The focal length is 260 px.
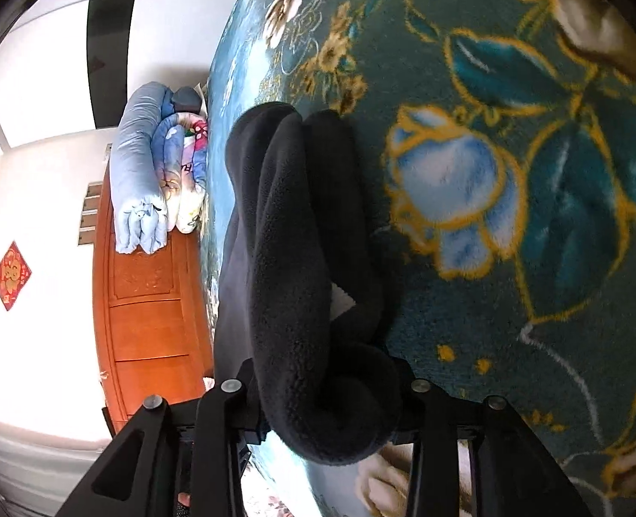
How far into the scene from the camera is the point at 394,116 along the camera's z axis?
12.1cm

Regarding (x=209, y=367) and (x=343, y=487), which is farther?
(x=209, y=367)

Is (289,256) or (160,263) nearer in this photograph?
(289,256)

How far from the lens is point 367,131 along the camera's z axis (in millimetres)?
141

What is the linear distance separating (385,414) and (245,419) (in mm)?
44

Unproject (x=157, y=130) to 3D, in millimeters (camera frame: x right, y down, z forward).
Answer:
(-695, -563, 885)

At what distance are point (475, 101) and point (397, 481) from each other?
210 mm

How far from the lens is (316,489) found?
9.13 inches

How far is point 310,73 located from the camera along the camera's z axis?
0.646 feet

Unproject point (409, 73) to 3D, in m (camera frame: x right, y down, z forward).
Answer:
(0.047, -0.096, 0.105)

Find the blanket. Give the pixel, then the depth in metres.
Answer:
(515, 167), 0.069 metres

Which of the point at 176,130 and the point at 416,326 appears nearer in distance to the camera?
the point at 416,326

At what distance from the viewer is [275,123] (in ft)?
0.522

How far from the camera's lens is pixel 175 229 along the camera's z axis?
119.6 cm

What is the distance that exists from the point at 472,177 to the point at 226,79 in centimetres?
82.4

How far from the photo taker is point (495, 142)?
7.5 cm

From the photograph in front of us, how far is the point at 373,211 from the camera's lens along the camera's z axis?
0.467 feet

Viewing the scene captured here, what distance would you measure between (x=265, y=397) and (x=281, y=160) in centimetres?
10.2

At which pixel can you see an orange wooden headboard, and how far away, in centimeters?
(147, 309), 102.6 centimeters
